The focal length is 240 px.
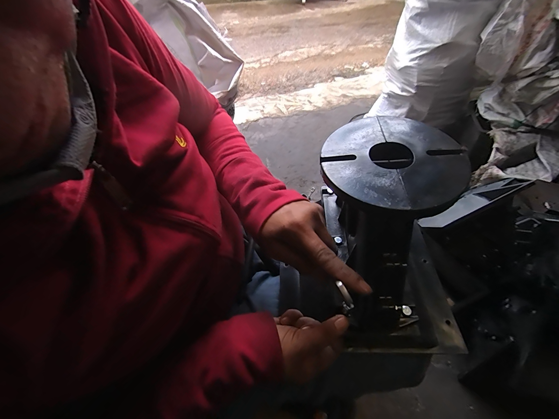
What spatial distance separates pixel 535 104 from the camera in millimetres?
938

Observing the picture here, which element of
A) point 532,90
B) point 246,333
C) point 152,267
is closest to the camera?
point 152,267

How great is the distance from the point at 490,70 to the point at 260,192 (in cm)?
120.9

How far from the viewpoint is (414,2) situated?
1.037 meters

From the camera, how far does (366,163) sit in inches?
8.21

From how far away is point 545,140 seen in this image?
96.5 centimetres

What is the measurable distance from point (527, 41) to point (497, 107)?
25.1cm

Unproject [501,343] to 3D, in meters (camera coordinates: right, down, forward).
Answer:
(0.546, 0.330, 0.595)

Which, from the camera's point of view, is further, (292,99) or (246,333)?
(292,99)

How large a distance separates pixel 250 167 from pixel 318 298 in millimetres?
212

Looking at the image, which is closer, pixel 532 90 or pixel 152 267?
pixel 152 267

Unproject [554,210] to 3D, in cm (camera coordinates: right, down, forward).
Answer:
(90.3, 0.3, 79.3)

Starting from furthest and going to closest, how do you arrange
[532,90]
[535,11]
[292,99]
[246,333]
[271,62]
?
[271,62] > [292,99] > [532,90] > [535,11] > [246,333]

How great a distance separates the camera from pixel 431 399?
65.3 centimetres

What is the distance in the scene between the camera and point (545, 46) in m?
0.848

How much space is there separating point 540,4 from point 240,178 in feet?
4.065

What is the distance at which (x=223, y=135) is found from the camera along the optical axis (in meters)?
0.363

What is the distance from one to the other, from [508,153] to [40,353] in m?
1.424

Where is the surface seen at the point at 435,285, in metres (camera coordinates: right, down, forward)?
(0.233, 0.113, 0.361)

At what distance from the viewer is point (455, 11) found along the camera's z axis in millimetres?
953

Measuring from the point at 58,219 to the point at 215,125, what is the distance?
0.914 feet

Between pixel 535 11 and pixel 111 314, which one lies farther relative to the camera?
pixel 535 11

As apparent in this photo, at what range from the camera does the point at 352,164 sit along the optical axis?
0.688ft
